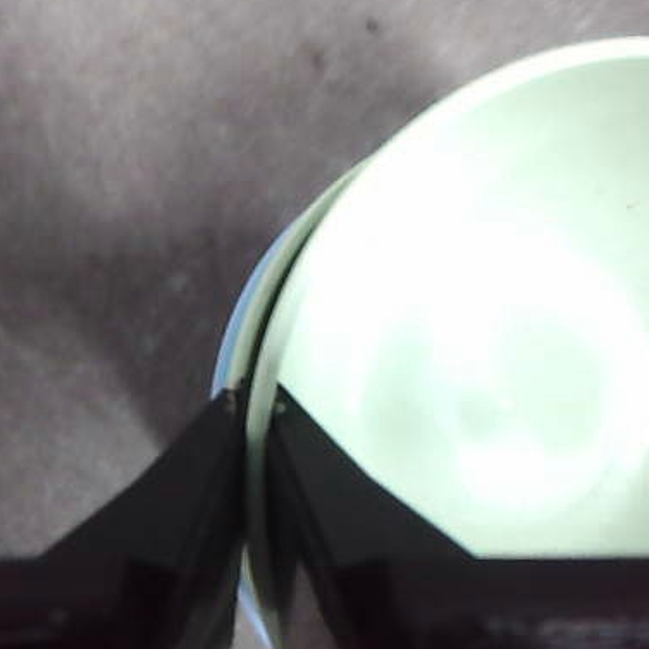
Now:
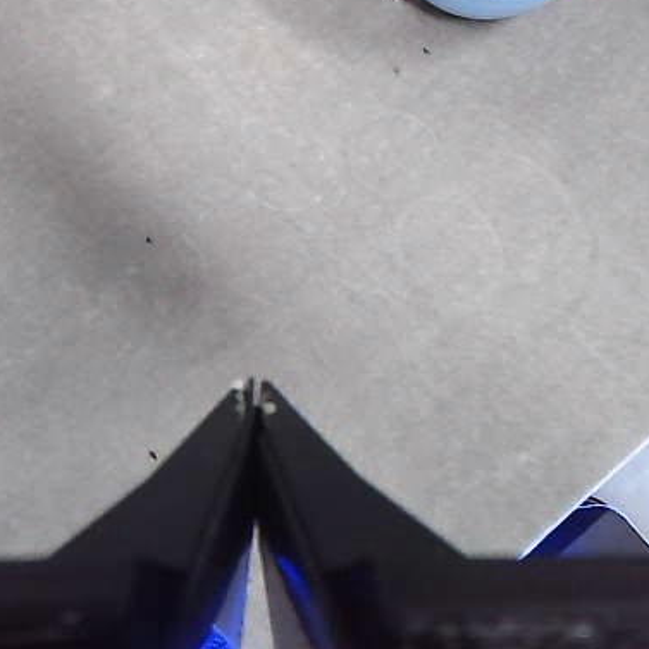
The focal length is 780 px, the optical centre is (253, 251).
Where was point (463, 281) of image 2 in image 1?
hidden
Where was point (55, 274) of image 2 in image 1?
out of view
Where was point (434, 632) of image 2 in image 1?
on the gripper
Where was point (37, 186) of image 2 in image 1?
out of view
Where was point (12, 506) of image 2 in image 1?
out of view
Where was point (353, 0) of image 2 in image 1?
out of view
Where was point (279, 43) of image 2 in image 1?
out of view
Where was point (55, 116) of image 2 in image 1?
out of view
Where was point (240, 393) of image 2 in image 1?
on the gripper
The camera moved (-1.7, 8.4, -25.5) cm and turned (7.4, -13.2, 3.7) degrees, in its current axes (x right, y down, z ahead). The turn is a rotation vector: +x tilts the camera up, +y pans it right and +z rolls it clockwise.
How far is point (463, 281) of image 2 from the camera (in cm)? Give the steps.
In image 1: hidden, so can't triangulate
Depth ~ 45.1 cm
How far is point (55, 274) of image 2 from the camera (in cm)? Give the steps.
In image 1: out of view, so can't triangulate
Depth ~ 45.0 cm
